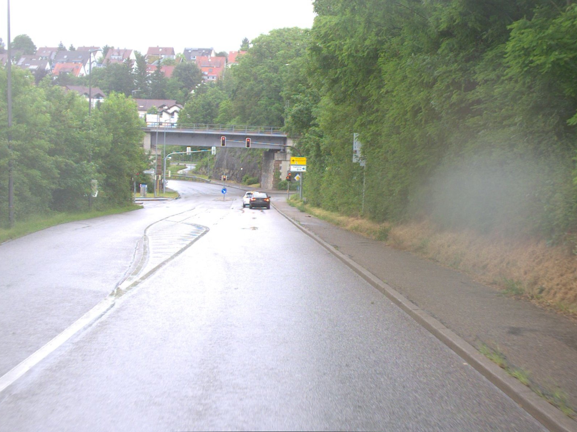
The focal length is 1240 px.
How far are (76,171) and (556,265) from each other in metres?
53.6

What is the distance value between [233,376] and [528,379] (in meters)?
2.36

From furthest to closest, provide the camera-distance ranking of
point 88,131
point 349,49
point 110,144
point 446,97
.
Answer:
point 110,144 > point 88,131 > point 349,49 > point 446,97

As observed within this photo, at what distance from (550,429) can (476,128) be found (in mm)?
21902

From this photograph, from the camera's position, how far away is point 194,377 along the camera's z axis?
32.5 feet

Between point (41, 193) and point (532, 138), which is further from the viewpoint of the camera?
point (41, 193)

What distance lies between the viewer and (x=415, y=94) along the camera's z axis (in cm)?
3628

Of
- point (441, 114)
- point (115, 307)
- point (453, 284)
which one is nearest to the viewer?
point (115, 307)

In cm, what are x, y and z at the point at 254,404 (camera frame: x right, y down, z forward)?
(-25, 135, 888)

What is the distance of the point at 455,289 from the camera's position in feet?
61.2

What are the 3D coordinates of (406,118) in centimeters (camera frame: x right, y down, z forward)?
(361, -295, 3789)

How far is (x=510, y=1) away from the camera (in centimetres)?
2869

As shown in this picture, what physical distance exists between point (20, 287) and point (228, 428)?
35.9 feet

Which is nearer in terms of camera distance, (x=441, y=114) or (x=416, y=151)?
(x=441, y=114)

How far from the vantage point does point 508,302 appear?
17.2m

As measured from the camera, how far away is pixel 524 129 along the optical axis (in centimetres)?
2345

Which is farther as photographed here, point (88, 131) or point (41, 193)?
point (88, 131)

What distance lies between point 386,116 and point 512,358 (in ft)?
113

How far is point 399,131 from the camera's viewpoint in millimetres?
38853

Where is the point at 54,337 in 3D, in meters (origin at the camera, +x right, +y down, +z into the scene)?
(-2.36, 1.23, 12.48)

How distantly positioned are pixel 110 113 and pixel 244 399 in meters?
72.1

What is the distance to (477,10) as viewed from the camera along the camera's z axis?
28313mm

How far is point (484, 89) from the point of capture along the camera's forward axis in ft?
102
